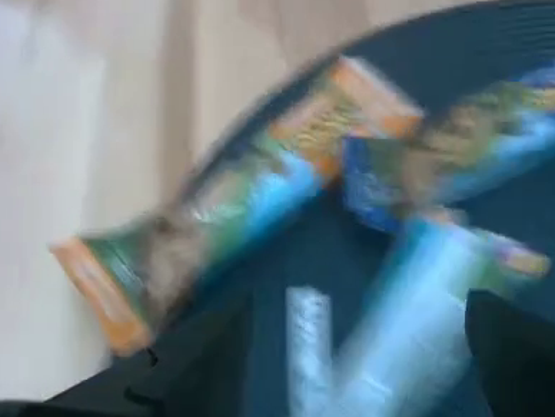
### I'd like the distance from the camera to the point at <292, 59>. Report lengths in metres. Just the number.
0.226

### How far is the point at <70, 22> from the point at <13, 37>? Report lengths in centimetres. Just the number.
3.1

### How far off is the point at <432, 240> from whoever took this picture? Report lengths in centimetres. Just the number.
13.4

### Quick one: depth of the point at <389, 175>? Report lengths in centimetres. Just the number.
15.7

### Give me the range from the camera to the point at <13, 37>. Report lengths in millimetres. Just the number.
261

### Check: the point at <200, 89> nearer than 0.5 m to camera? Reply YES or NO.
YES

